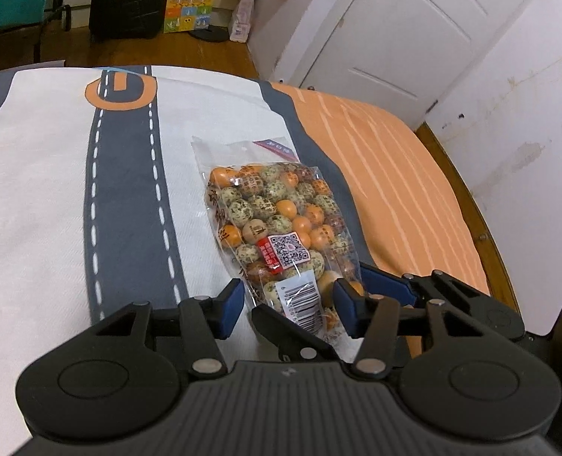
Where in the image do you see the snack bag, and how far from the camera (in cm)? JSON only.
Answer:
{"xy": [280, 221], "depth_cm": 15.3}

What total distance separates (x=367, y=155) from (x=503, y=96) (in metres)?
1.37

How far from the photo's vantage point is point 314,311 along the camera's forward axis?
5.60 inches

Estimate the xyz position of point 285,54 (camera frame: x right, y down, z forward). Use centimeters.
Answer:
(1.5, -69.7, 96.9)

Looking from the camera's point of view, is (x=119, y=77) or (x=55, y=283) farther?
(x=119, y=77)

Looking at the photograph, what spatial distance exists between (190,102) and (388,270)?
0.25 m

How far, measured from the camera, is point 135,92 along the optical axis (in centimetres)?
23.2

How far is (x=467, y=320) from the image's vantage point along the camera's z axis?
0.07m

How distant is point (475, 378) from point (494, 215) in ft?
4.92

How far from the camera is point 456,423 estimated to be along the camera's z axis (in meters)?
0.04

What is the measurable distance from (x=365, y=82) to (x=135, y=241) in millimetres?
1289

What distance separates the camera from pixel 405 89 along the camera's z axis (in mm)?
1211

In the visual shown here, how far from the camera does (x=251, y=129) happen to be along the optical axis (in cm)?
25.5

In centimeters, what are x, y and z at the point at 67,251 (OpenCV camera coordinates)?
(-13.4, 1.6, 13.6)

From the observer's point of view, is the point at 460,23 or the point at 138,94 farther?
the point at 460,23

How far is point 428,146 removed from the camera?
1445 millimetres

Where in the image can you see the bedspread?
(41,177)

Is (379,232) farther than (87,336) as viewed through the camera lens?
Yes

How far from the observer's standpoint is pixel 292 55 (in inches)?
38.39
